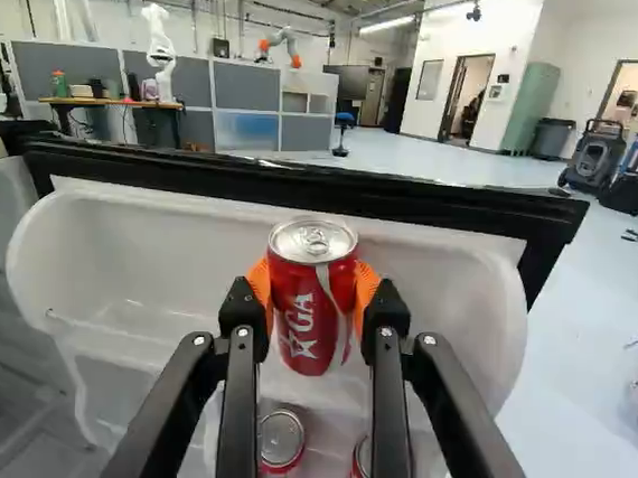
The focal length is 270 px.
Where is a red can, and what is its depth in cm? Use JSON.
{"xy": [312, 249], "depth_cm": 16.0}
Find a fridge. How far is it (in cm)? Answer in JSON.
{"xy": [96, 251], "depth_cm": 25.5}
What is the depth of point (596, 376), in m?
0.999
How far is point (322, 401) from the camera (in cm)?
21.5
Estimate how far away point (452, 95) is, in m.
7.294
